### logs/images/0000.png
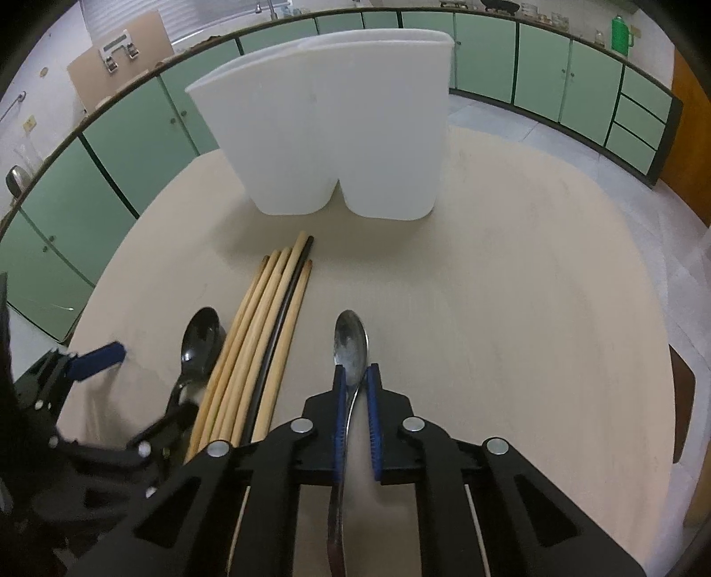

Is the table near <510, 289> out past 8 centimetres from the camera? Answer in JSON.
{"value": true}
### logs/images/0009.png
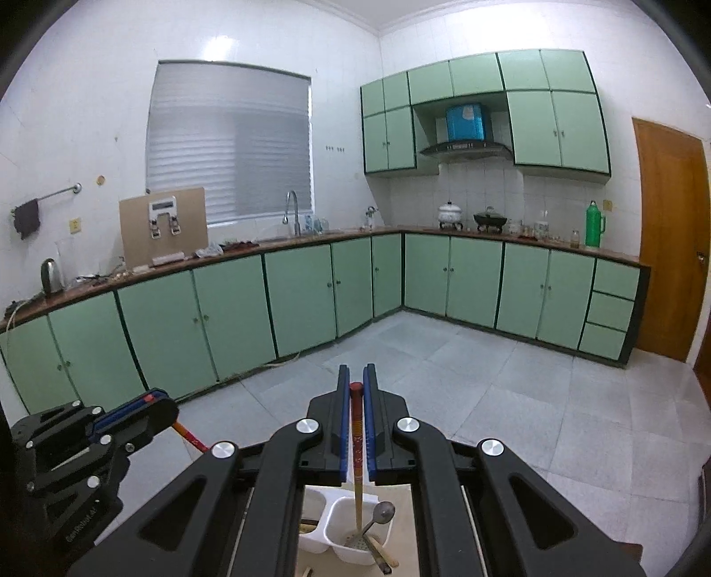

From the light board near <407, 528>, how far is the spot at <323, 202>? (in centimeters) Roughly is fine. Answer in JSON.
{"value_cm": 244}
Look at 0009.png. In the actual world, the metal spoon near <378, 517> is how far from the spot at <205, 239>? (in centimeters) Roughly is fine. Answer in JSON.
{"value_cm": 161}
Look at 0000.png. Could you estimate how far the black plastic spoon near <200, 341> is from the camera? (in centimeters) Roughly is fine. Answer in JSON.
{"value_cm": 14}
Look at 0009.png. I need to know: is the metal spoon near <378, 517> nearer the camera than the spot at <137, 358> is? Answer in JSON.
{"value": true}
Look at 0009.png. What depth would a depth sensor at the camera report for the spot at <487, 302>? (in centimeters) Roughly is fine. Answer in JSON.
{"value_cm": 200}
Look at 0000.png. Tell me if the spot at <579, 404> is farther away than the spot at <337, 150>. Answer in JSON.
{"value": false}
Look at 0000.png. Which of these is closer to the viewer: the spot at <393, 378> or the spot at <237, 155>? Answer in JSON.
{"value": "spot at <393, 378>"}
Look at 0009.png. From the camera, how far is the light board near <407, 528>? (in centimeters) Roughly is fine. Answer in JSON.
{"value_cm": 31}
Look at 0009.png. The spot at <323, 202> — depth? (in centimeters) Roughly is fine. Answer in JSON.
{"value_cm": 237}
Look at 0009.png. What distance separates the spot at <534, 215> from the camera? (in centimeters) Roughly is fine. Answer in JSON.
{"value_cm": 193}
